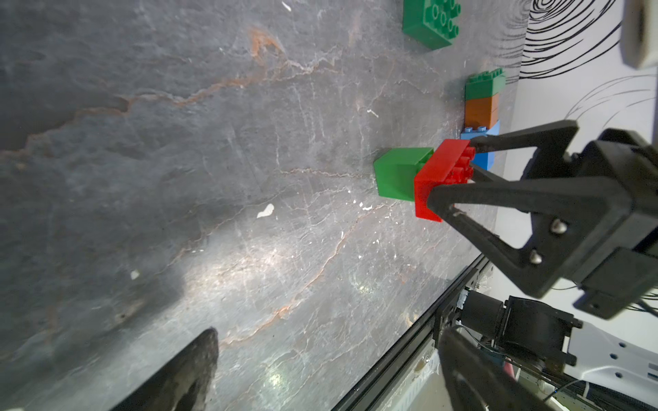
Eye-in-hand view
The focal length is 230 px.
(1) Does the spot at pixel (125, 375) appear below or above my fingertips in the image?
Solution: Below.
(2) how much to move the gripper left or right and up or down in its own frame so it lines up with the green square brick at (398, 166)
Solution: Right: 5.7 centimeters, up: 3.3 centimeters.
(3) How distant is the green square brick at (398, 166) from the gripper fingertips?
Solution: About 13.3 centimeters.
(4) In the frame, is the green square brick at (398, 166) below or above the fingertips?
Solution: Above.
